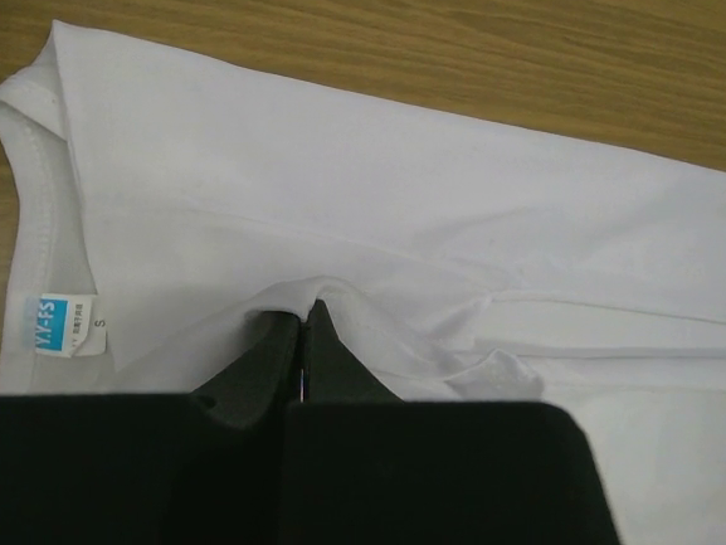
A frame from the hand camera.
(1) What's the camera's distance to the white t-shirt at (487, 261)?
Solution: about 257 millimeters
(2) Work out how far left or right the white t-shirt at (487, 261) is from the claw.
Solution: right: 91 millimeters
